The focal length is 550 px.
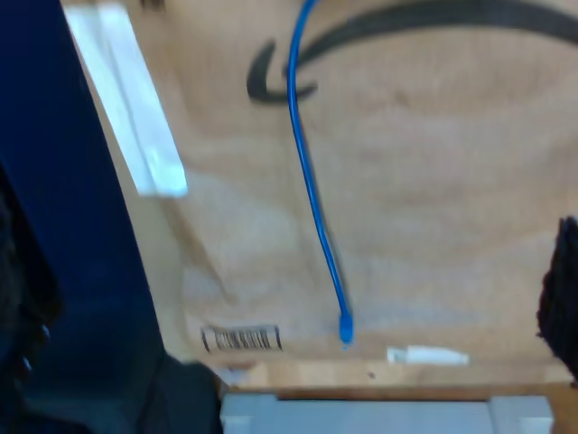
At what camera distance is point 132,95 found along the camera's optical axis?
17.03 inches

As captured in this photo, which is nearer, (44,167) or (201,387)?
(44,167)

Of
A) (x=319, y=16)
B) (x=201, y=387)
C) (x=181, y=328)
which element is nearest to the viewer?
(x=319, y=16)

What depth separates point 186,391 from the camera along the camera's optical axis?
1489mm

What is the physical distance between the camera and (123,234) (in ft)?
1.775

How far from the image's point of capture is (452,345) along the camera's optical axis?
0.532m

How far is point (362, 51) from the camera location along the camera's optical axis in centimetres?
39.9

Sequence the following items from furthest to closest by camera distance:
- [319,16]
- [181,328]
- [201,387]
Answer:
[201,387] → [181,328] → [319,16]

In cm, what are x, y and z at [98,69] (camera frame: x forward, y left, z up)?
(42.3, 15.0, 11.1)

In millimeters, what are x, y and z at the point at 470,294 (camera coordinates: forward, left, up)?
(500, -159, -72)

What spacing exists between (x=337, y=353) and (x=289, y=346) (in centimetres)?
4.9

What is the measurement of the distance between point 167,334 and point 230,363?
0.242 ft

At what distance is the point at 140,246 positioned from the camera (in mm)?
517

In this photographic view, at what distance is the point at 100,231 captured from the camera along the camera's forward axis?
542 millimetres

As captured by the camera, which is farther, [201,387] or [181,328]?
[201,387]

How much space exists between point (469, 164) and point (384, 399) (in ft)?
5.770

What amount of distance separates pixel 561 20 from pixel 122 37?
1.013 ft

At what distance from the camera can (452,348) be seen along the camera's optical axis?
1.752 ft

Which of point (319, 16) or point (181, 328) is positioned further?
point (181, 328)

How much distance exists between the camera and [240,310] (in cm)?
52.9

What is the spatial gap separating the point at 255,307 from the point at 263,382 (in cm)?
24.5

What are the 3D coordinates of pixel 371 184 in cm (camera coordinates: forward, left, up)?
(46.0, -6.4, 2.5)

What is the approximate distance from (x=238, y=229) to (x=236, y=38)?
6.63 inches
